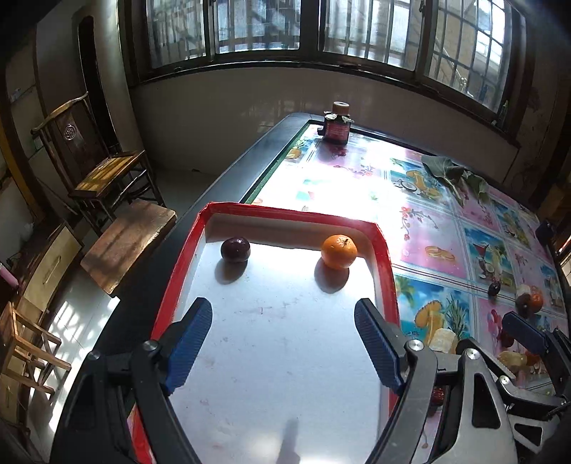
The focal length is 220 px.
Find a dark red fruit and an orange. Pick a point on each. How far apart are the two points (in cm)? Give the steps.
Dark red fruit: pixel (235, 250), depth ≈ 21.3 cm
Orange: pixel (338, 250), depth ≈ 21.1 cm
Difference across the image ≈ 10.1 cm
Depth difference = 21.3 − 21.1 = 0.2 cm
Total distance = √(difference across the image² + depth difference²) = √(10.1² + 0.2²) = 10.1 cm
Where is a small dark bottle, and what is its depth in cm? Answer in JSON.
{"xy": [335, 129], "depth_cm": 40.7}
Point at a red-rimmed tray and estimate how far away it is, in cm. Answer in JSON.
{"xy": [282, 366], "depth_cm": 16.6}
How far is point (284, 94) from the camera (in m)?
1.018
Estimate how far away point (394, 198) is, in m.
0.321
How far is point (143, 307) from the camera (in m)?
0.196
